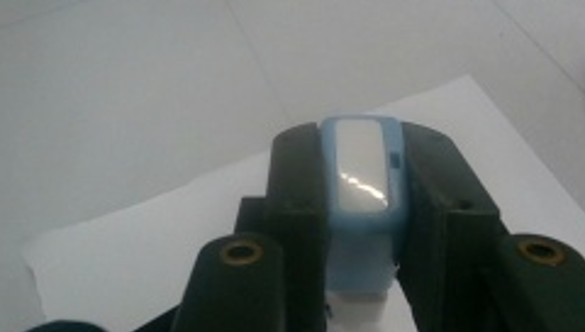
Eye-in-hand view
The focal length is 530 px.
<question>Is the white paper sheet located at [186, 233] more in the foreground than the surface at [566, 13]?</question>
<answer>yes</answer>
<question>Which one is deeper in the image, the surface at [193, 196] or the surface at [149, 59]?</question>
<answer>the surface at [149, 59]</answer>
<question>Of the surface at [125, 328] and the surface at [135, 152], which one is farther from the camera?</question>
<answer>the surface at [135, 152]</answer>
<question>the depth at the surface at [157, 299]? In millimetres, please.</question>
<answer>148mm</answer>
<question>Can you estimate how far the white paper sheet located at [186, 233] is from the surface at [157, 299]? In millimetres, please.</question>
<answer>20mm</answer>
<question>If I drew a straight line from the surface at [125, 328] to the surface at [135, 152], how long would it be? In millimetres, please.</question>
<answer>57mm</answer>
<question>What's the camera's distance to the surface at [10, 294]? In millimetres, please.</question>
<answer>154mm</answer>
